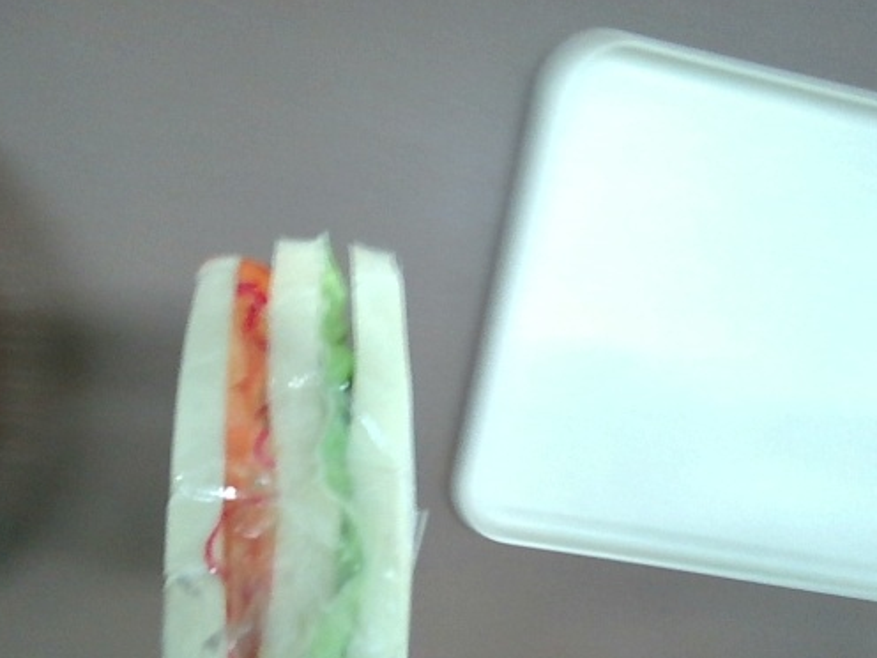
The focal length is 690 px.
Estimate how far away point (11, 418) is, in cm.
36.7
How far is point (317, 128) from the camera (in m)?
0.346
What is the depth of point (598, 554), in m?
0.408
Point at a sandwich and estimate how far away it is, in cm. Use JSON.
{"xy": [294, 538], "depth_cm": 10.5}
